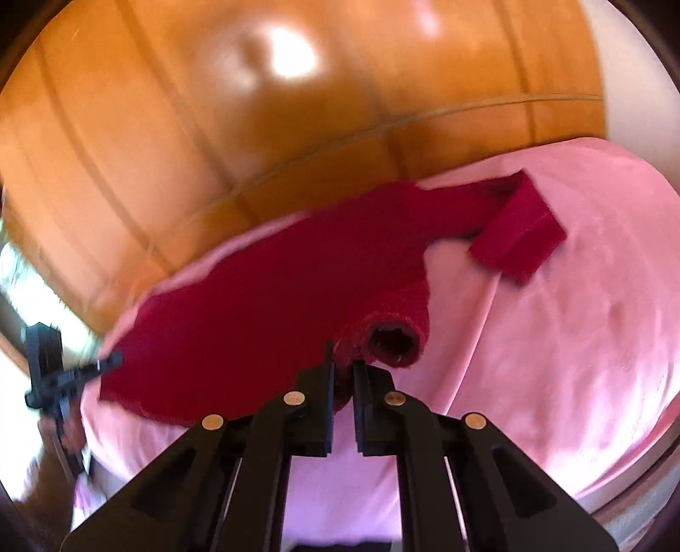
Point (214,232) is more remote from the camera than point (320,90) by 294 millimetres.
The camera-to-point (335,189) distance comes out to 637 millimetres.
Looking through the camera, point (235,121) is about 491 millimetres away.
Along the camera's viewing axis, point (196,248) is 780 millimetres out.
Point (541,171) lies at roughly 361 millimetres from the camera.
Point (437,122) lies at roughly 475 millimetres from the camera.
